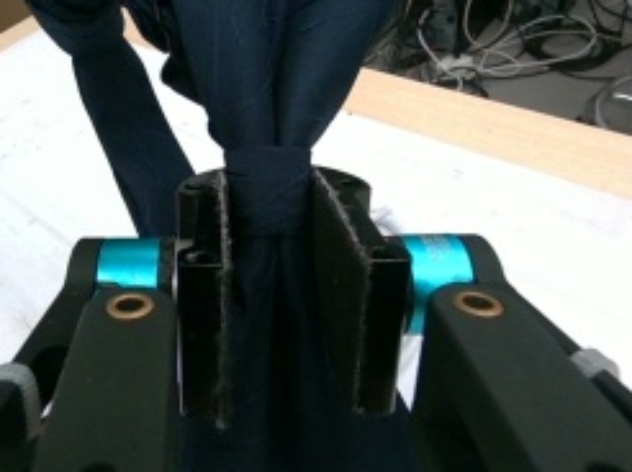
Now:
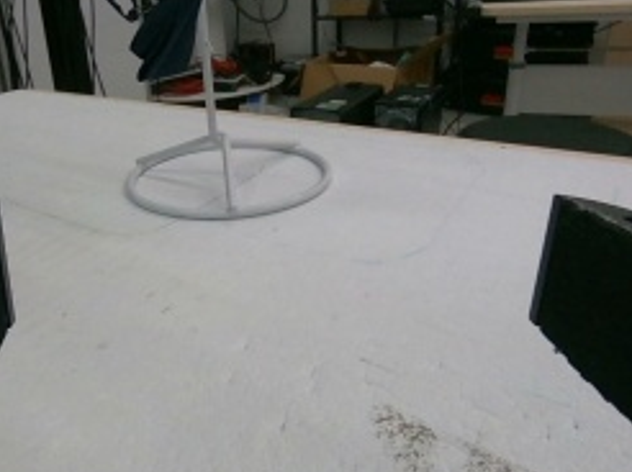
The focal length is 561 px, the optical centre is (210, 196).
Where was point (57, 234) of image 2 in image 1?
hidden
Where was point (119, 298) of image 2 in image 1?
out of view
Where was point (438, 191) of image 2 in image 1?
hidden
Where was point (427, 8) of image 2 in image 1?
out of view
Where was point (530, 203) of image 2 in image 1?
out of view
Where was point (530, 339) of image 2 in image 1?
out of view
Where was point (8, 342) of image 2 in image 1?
out of view
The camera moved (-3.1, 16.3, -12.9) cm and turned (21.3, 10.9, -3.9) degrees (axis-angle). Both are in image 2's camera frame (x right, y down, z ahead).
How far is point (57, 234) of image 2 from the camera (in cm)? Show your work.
In image 1: hidden, so can't triangulate
Depth ≈ 31.8 cm
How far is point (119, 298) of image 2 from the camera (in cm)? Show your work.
In image 1: out of view, so can't triangulate
Depth ≈ 25.0 cm
